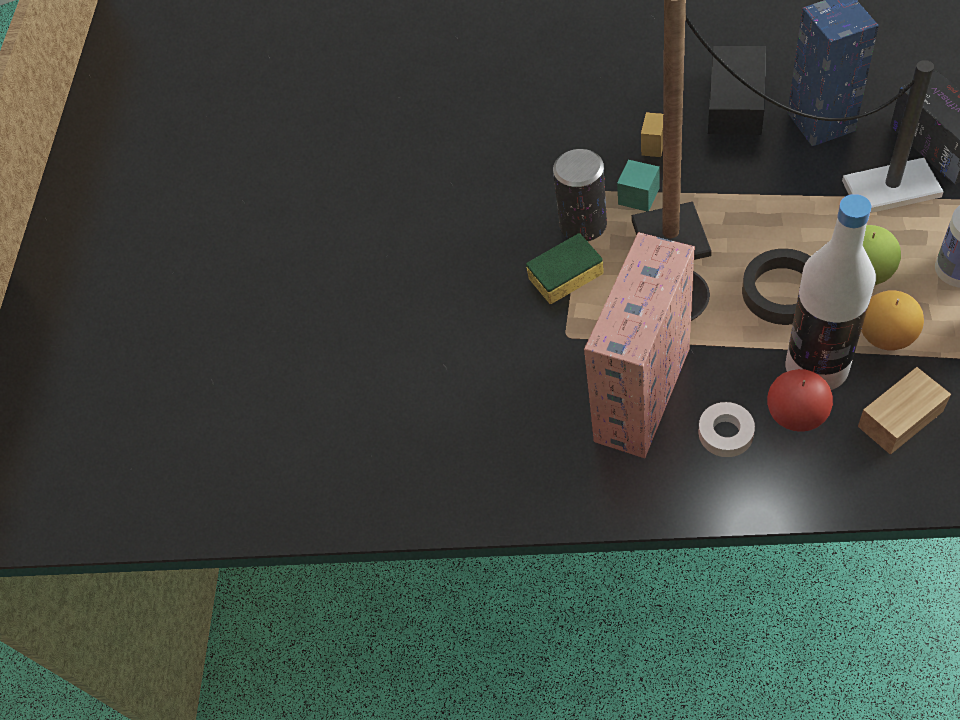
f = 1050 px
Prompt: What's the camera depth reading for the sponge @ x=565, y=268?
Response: 1.40 m

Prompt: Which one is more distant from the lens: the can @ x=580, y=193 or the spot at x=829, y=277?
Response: The can @ x=580, y=193

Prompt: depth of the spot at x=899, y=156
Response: 1.37 m

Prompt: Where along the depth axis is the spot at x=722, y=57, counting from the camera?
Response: 1.54 m

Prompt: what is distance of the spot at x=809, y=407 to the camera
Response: 1.21 m

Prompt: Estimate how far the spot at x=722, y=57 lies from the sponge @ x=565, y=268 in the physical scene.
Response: 0.43 m

